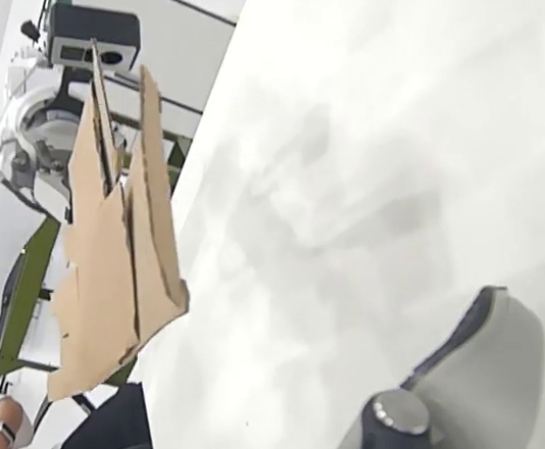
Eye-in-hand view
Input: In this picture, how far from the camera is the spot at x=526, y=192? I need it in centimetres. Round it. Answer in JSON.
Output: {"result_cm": 25}
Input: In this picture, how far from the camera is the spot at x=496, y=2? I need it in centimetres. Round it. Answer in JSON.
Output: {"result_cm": 29}
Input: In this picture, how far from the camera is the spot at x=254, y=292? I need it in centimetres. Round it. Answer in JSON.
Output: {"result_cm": 45}
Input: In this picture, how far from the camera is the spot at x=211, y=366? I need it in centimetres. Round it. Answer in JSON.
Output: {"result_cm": 49}
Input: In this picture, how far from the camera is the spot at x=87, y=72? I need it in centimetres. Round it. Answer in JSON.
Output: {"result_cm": 40}
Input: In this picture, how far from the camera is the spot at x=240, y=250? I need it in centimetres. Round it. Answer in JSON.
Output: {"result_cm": 50}
